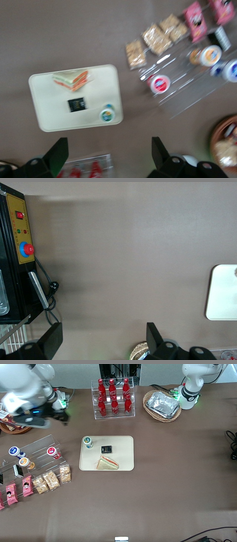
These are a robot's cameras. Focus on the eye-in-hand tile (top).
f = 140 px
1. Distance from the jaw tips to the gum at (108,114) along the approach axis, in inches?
15.4
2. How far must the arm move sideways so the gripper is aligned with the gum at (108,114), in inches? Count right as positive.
-1.6
